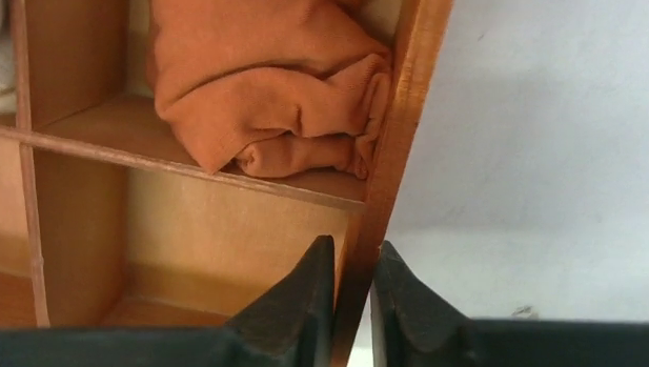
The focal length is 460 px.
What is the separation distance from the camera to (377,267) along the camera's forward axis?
111 millimetres

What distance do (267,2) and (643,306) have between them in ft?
0.589

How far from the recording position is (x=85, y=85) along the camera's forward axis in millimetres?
134

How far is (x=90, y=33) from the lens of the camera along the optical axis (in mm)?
131

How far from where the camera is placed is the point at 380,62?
0.374ft

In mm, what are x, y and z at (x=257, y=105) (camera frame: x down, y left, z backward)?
(-19, 16, -111)

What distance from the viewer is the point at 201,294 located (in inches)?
7.31

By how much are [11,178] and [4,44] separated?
74mm

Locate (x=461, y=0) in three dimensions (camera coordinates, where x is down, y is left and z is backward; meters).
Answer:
(-0.055, -0.041, -0.134)

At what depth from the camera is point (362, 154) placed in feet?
0.390

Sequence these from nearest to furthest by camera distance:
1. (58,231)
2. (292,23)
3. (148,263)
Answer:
(292,23), (58,231), (148,263)

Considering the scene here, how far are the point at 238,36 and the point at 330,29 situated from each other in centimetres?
2.2

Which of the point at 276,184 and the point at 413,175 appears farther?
the point at 413,175

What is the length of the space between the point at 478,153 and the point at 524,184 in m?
0.021

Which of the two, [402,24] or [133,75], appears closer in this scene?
[402,24]

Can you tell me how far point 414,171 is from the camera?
0.517 feet

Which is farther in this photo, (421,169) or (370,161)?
(421,169)

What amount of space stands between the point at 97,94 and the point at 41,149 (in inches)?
0.89

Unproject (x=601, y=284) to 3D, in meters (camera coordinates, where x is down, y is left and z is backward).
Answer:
(0.040, -0.108, -0.169)

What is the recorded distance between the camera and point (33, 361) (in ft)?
0.110

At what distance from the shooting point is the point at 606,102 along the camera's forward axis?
14.2 cm

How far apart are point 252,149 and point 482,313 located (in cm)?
12.1

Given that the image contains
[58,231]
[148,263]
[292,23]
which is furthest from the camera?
[148,263]
